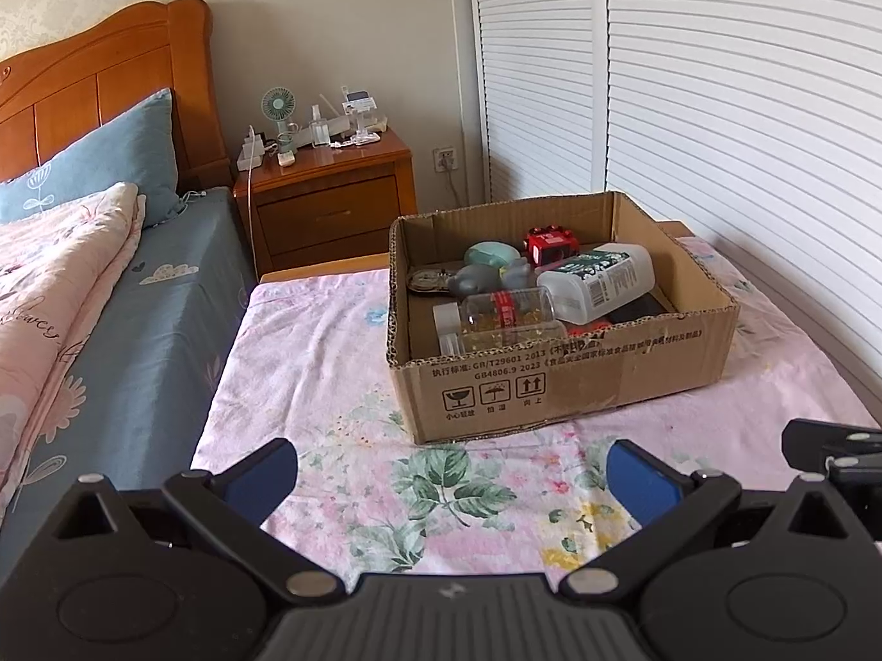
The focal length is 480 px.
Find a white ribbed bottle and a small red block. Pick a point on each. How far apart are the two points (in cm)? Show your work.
White ribbed bottle: pixel (599, 282), depth ≈ 36.5 cm
Small red block: pixel (551, 244), depth ≈ 47.6 cm
Offset across the image ≈ 5.1 cm
Depth offset = 47.6 - 36.5 = 11.1 cm
Total distance = √(offset across the image² + depth offset²) = √(5.1² + 11.1²) = 12.2 cm
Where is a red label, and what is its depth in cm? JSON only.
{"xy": [505, 308], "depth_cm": 36.0}
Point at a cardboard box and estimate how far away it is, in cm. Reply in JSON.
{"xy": [560, 375], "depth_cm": 31.2}
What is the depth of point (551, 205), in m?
0.505
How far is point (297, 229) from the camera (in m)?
1.209
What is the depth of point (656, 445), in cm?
31.5
